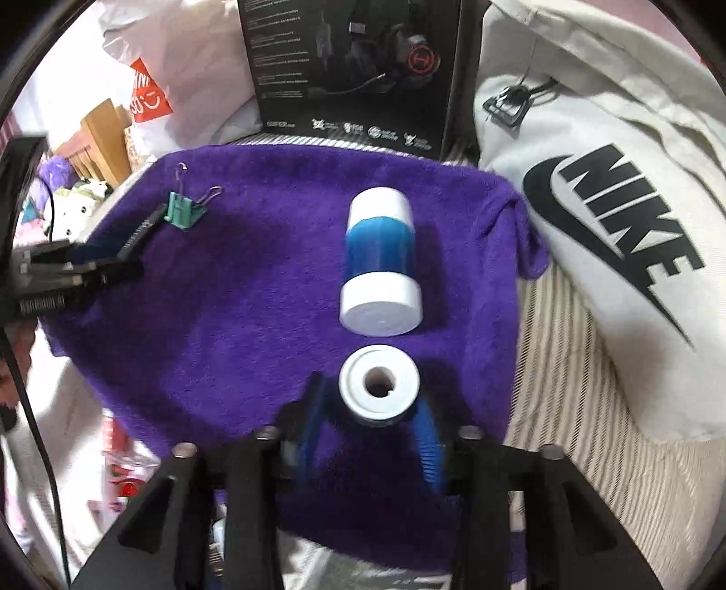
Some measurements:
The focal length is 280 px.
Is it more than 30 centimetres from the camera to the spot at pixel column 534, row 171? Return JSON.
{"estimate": false}

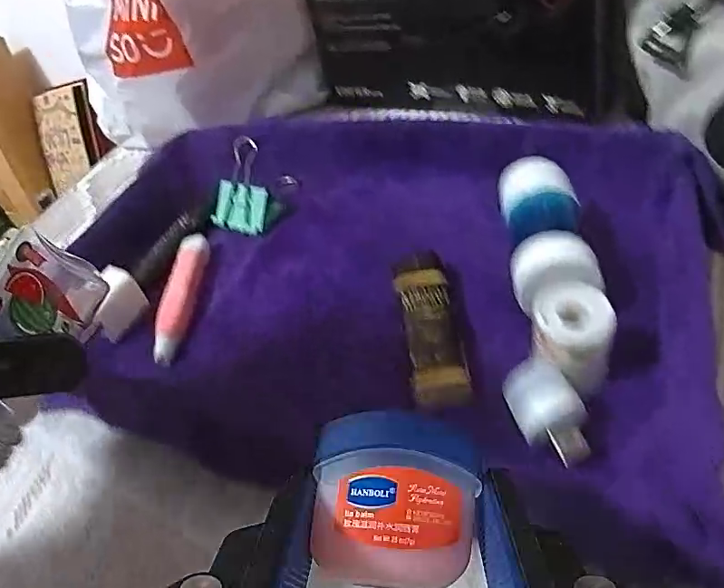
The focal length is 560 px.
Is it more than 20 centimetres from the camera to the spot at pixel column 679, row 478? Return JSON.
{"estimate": false}

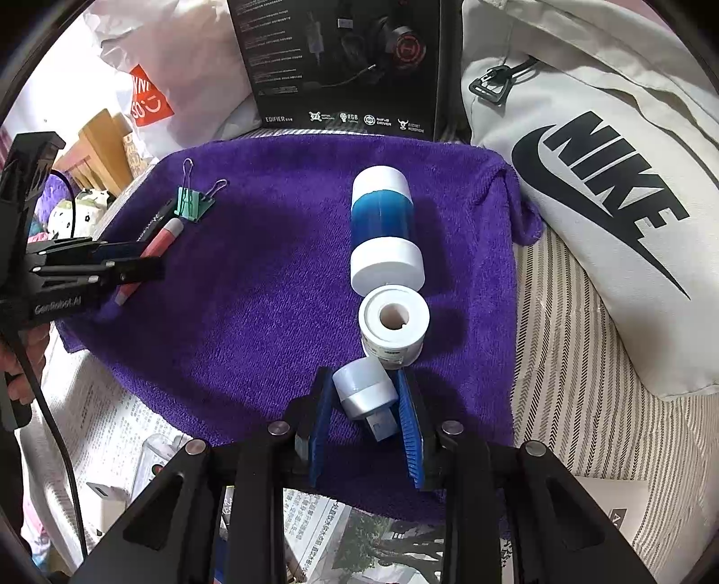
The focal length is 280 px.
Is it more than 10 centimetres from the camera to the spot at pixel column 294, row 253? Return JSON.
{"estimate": true}

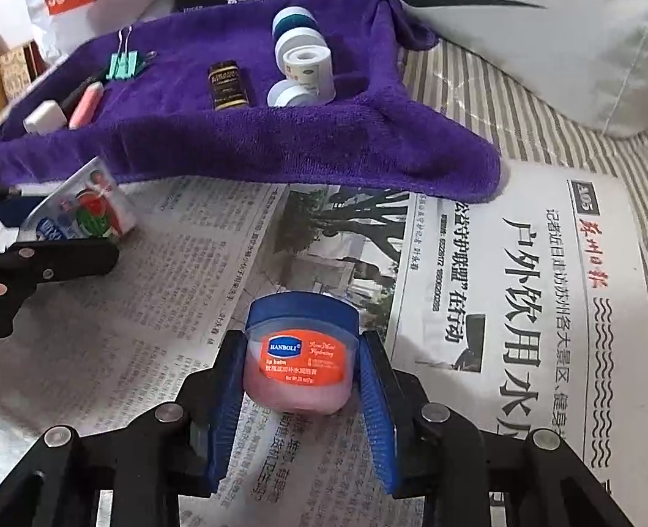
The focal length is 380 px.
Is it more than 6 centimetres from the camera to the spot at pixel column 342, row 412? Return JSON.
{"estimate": true}

